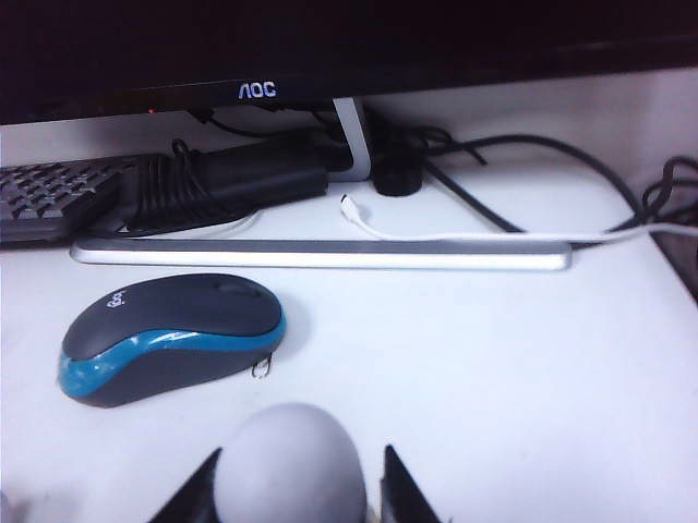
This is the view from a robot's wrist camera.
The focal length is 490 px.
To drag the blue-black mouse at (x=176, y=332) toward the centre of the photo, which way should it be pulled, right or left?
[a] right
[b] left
a
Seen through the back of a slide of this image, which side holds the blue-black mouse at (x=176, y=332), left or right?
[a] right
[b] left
a
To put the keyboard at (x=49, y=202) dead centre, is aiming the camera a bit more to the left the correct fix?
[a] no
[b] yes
b
